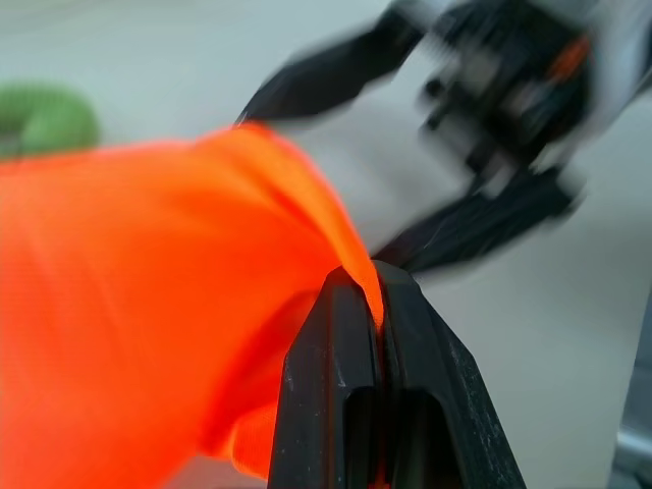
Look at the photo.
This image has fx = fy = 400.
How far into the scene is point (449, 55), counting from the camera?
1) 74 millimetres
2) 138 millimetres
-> 2)
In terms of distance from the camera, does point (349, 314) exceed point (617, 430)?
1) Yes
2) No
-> 2)
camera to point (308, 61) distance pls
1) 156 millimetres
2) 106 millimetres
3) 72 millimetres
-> 1)
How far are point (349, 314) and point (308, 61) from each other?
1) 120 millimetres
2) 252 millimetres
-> 1)
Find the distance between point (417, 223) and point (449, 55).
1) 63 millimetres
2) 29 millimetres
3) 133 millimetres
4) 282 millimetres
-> 1)
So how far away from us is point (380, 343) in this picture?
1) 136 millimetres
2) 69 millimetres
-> 2)
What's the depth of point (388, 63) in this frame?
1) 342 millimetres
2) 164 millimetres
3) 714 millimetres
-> 2)
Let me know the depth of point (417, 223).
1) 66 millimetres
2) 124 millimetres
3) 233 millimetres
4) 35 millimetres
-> 2)
